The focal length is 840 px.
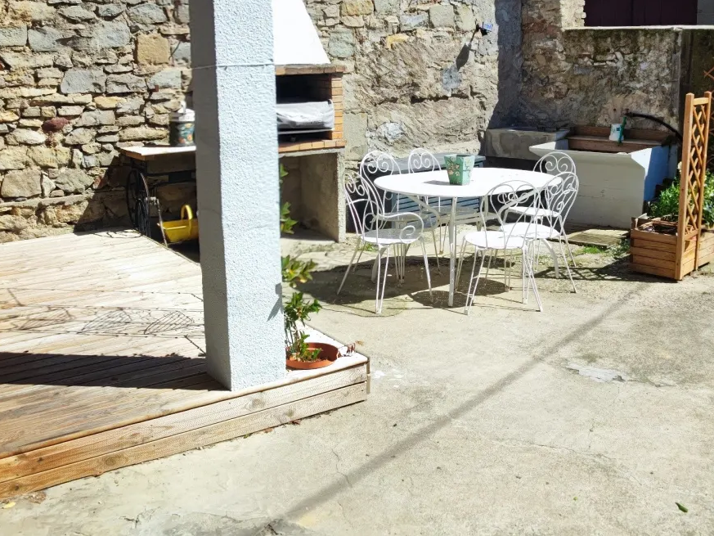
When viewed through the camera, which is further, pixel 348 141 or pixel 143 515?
pixel 348 141

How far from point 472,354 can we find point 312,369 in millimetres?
1071

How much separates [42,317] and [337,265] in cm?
233

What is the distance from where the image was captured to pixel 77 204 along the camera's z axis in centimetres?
565

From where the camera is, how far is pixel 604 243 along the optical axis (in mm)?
6357

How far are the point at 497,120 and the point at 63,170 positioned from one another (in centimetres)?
398

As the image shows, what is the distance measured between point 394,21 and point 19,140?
317cm

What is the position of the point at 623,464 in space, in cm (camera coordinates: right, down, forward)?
(99, 71, 315)

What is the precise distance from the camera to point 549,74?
7576mm

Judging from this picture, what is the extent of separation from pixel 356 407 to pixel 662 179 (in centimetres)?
425

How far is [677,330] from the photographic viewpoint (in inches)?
180

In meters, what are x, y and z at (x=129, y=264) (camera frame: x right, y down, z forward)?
(-1.31, -0.04, 4.96)

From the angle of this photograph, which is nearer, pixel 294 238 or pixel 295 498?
pixel 295 498

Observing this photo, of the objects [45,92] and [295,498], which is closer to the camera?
[295,498]

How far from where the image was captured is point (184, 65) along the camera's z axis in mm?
5803

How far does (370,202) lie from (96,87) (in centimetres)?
197

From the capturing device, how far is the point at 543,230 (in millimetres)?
5179

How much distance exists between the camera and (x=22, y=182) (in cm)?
543

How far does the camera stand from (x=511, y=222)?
19.0 ft

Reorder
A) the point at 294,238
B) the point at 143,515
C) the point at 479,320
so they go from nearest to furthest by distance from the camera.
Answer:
the point at 143,515 → the point at 479,320 → the point at 294,238

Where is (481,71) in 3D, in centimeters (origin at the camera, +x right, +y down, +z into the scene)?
(115, -182, 750)

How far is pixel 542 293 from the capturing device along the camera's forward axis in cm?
527

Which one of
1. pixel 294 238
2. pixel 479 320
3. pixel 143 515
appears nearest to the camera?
pixel 143 515
